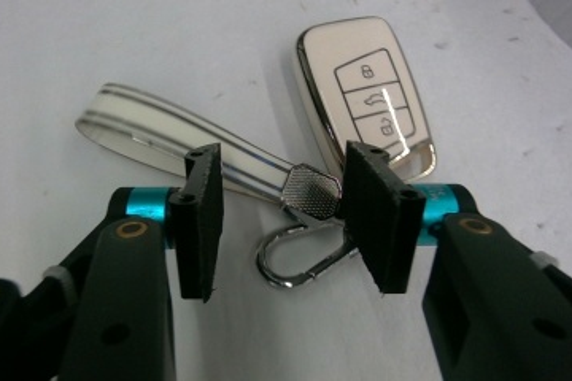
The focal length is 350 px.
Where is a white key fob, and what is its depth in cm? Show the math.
Location: (353, 73)
Edges: (309, 120), (414, 87)
Span in the image = sqrt((414 - 309)**2 + (120 - 87)**2) = 110 px
Actual span ~ 3.9 cm
Distance = focal length * actual span / span in the image = 350 * 3.9 / 110 = 12.4 cm
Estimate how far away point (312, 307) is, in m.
0.112
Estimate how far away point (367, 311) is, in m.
0.112
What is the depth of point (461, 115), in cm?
13.5
